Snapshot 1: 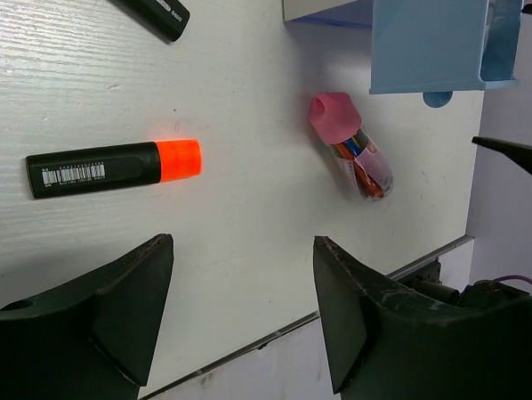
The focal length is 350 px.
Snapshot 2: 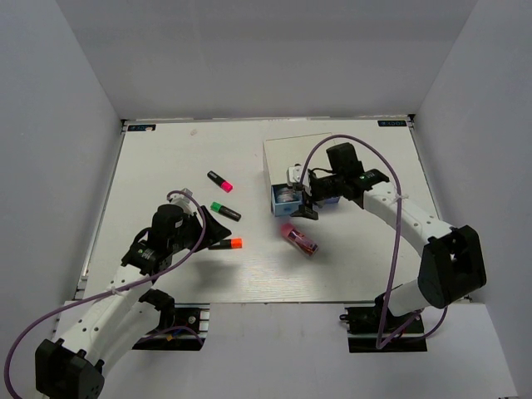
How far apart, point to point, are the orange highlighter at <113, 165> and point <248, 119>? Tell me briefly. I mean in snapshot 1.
My estimate is 12.3 cm.
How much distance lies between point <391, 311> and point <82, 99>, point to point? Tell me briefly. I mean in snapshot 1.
Straight line: 20.5 cm.
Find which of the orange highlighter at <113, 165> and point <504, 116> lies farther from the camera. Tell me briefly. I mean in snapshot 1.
Point <504, 116> is more distant.
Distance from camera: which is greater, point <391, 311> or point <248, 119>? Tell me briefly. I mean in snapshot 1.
My answer is point <248, 119>.
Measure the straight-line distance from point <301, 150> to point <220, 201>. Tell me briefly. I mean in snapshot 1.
About 10.5 cm, straight-line.
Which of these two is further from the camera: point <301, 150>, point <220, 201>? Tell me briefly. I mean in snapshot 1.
Looks like point <301, 150>.
